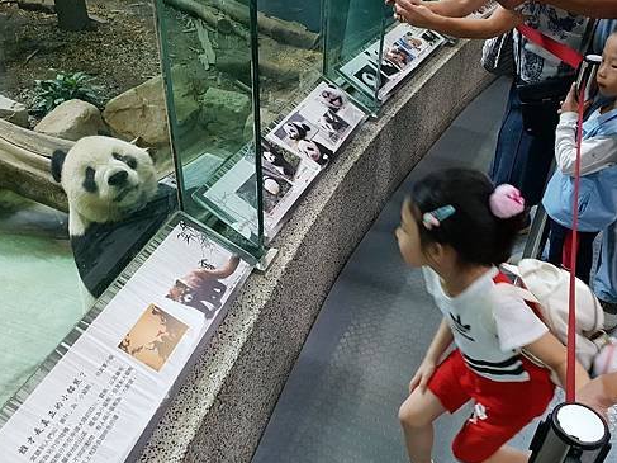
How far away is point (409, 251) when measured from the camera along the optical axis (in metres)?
1.13

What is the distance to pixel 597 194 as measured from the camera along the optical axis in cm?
159

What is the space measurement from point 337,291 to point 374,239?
0.41 m

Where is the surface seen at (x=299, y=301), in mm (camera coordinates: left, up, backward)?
(28, -224, -1905)

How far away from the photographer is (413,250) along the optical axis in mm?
1123

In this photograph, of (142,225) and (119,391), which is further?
(142,225)

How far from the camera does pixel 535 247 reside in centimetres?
206

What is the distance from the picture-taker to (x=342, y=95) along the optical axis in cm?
248

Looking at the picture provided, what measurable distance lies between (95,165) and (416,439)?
38.9 inches

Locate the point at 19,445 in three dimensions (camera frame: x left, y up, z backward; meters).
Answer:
(0.49, -0.36, -1.00)

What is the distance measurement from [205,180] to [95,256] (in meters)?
0.43

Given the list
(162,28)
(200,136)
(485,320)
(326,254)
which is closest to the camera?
(485,320)

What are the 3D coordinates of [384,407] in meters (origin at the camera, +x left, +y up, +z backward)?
(-0.23, -0.54, -1.80)

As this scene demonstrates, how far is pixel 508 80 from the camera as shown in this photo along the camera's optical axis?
14.5 feet

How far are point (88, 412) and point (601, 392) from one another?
2.86ft

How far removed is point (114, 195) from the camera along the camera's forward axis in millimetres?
1328

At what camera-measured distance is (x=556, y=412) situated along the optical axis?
27.7 inches

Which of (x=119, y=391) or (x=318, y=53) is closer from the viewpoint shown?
(x=119, y=391)

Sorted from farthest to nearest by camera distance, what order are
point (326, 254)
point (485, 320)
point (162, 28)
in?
1. point (326, 254)
2. point (162, 28)
3. point (485, 320)

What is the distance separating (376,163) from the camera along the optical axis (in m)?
2.53

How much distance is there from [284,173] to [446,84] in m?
1.76

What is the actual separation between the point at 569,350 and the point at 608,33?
1.19 m

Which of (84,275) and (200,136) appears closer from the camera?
(84,275)
